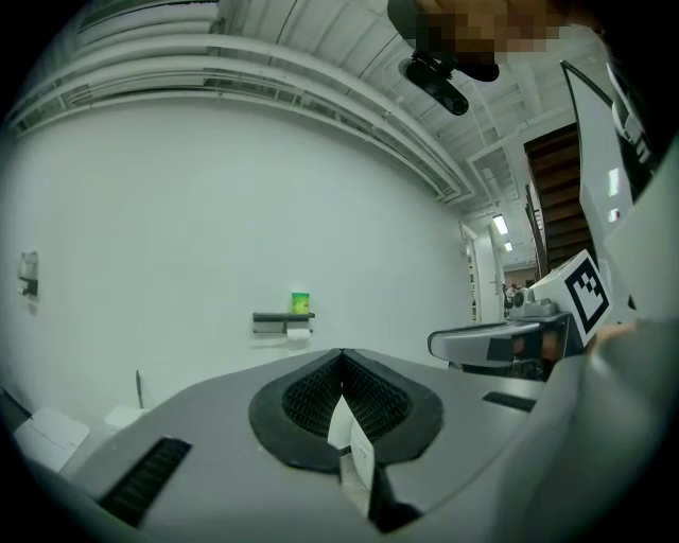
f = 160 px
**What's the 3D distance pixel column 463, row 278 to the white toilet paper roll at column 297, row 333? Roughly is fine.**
243 centimeters.

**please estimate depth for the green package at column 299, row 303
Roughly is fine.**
75 centimeters.

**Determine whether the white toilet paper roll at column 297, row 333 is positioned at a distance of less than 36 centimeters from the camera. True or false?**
False.

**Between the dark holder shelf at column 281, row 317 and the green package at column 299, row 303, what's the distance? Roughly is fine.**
11 centimeters.

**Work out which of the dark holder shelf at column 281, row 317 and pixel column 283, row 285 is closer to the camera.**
The dark holder shelf at column 281, row 317.

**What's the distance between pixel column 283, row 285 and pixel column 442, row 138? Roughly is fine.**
223 centimeters.

